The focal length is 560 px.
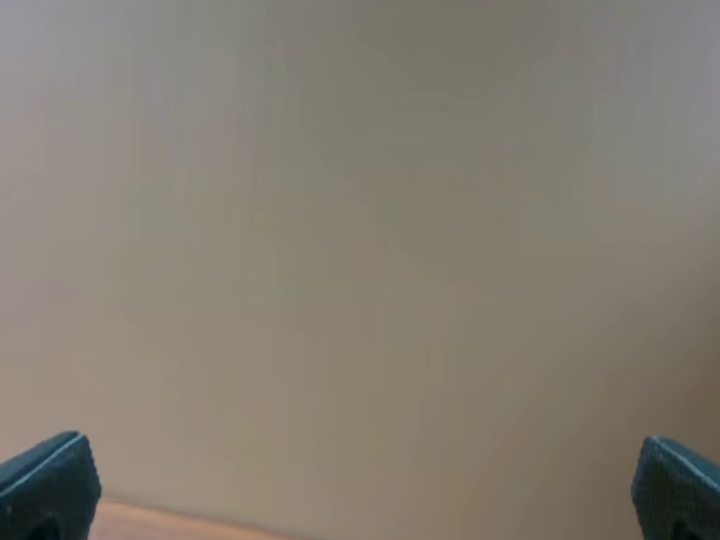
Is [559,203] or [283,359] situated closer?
[559,203]

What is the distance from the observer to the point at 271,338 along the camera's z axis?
626mm

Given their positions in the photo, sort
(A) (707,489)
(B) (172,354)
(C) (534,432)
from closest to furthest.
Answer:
1. (A) (707,489)
2. (C) (534,432)
3. (B) (172,354)

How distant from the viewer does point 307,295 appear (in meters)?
0.609

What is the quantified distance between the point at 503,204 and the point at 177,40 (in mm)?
376

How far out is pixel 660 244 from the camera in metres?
0.542

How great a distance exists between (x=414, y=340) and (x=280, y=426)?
18.8 centimetres

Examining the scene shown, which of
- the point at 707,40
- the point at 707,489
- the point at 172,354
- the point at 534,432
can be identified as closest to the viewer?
the point at 707,489

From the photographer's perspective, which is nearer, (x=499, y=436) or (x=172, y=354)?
(x=499, y=436)

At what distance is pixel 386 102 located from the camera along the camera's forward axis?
553 millimetres

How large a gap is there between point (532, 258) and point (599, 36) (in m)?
0.219

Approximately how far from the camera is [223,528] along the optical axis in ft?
2.213

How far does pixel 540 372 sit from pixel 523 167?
216mm

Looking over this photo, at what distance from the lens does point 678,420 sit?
57.5 cm

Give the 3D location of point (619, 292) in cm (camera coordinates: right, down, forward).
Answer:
(26.3, 2.2, 55.8)

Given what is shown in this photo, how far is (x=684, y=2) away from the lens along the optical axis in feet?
1.631

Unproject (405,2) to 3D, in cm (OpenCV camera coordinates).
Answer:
(4.4, -25.9, 53.1)

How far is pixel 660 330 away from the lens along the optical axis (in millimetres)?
559

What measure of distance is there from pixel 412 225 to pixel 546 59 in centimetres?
20.5

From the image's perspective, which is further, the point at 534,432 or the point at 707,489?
the point at 534,432

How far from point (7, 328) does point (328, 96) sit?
1.572ft

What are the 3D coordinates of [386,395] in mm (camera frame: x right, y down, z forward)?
(30, 138, 618)

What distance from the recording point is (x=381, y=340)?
1.991 feet
